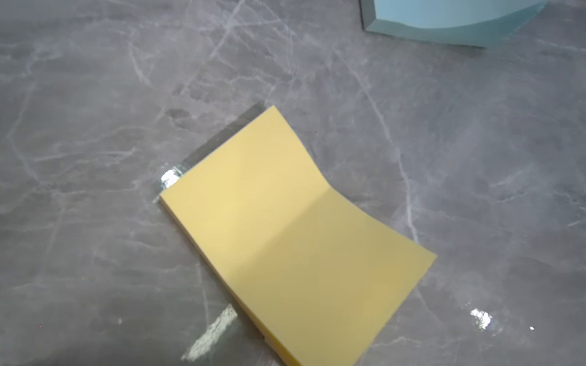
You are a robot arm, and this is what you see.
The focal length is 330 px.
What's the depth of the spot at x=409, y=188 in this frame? 15.4 cm.
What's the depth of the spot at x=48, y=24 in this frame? 10.2 cm.
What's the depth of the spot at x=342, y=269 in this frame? 10.8 cm.
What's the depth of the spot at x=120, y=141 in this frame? 10.5 cm.
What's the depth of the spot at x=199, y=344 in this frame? 10.3 cm.
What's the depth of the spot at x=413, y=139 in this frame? 16.1 cm.
